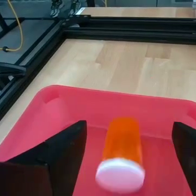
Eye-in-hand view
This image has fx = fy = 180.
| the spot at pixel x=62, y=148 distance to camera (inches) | 2.8 |
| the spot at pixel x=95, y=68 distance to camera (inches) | 13.0 |
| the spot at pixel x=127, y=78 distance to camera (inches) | 11.7 |
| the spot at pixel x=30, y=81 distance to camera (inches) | 13.1 |
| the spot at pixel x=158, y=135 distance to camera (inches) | 8.3 |
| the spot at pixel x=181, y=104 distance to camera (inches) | 6.7 |
